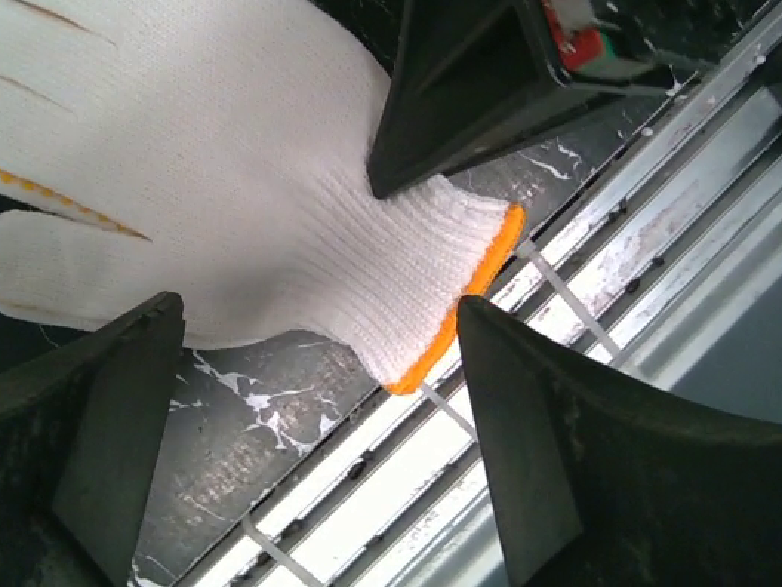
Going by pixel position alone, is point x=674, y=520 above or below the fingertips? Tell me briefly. Point x=674, y=520 appears below the fingertips in the 2D image.
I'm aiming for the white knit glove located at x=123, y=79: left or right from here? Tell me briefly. Looks like left.
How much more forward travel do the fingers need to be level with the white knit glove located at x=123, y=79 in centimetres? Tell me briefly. Approx. 9.0 centimeters.
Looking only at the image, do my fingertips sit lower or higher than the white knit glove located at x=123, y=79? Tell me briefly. The fingertips are lower in the image.
